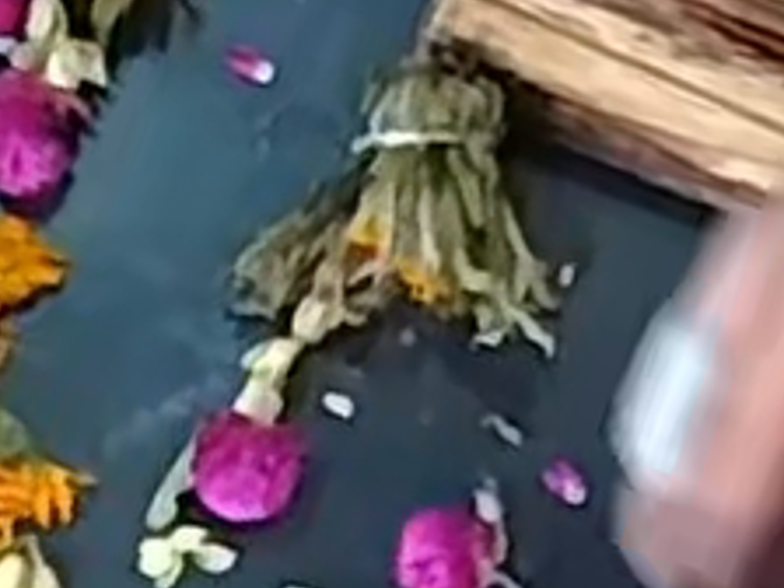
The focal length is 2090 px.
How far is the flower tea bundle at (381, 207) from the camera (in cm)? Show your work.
Edge pixels: (231, 276), (556, 278)
True span ≈ 6.0 cm
Apparent span = sqrt((556 - 231)^2 + (278 - 276)^2) = 325 px
Depth = focal length * true span / apparent span = 2090 * 6.0 / 325 = 38.6 cm
